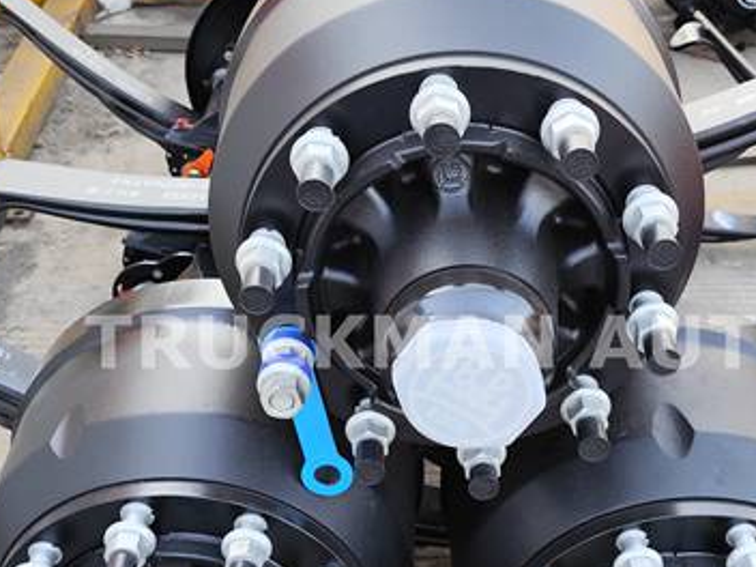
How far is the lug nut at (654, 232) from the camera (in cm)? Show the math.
Endpoints: (650, 184), (650, 267)
Real size: about 6.6 cm
Size in pixels = 267 - 184 = 83 px
Focal length: about 1140 px
Depth = focal length * real size / size in pixels = 1140 * 6.6 / 83 = 90.7 cm
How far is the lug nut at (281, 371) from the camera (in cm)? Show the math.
Endpoints: (290, 323), (281, 420)
Real size: about 8.5 cm
Size in pixels = sqrt((290 - 281)^2 + (420 - 323)^2) = 97 px
Depth = focal length * real size / size in pixels = 1140 * 8.5 / 97 = 99.9 cm
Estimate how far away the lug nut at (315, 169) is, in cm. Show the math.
Endpoints: (319, 126), (319, 211)
Real size: about 6.6 cm
Size in pixels = 211 - 126 = 85 px
Depth = focal length * real size / size in pixels = 1140 * 6.6 / 85 = 88.5 cm
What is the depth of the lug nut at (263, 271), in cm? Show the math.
Endpoints: (262, 227), (262, 316)
Real size: about 7.2 cm
Size in pixels = 316 - 227 = 89 px
Depth = focal length * real size / size in pixels = 1140 * 7.2 / 89 = 92.2 cm
